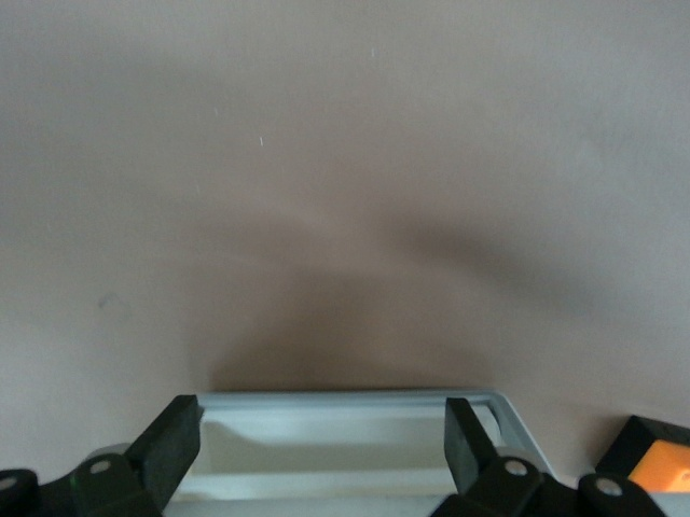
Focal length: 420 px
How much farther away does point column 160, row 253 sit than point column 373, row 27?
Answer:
54mm
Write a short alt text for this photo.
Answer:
Two black gripper fingers reach toward a pale, rounded-corner tray-like object on a plain light surface, with an orange and black object at the right edge.
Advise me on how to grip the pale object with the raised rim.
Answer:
Grip the rim gently and keep it level.
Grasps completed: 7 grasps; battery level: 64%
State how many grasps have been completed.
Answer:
7 grasps have been completed.
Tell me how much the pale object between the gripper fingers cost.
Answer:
I can't tell what it cost from a photo.
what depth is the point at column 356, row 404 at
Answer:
364mm
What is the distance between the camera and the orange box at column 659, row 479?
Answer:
367mm
